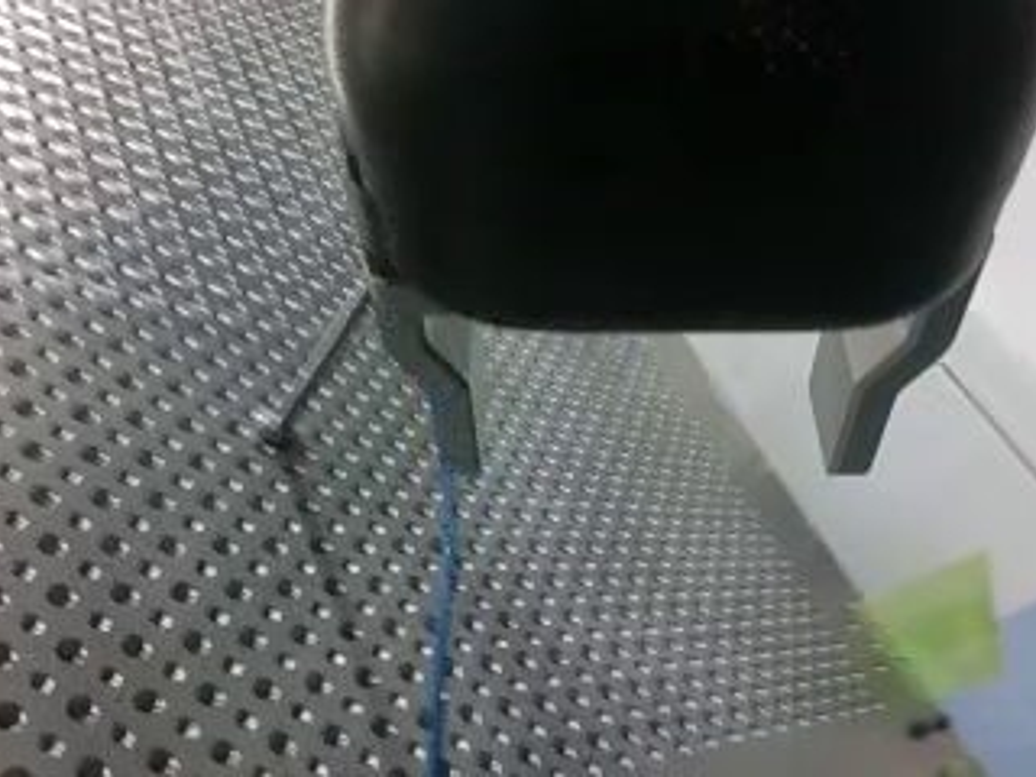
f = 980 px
In reality, the green tape located at (930, 619) is 6.9 centimeters wide.
